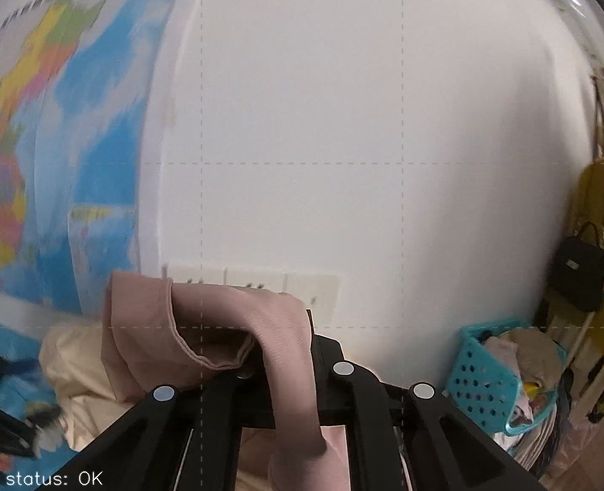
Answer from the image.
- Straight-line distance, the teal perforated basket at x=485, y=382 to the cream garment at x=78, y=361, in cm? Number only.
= 66.3
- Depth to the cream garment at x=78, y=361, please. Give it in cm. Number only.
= 23.1
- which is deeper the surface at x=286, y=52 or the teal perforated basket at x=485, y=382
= teal perforated basket at x=485, y=382
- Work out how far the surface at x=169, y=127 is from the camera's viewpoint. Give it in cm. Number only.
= 27.1
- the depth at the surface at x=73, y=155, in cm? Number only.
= 24.7
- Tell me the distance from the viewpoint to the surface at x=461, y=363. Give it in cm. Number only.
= 42.2
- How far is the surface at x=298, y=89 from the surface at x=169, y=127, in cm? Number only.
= 16.5
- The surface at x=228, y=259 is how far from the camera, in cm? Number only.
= 32.8
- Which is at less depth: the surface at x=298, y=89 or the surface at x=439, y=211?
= surface at x=298, y=89
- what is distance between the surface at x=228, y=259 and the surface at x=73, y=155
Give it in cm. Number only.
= 27.9
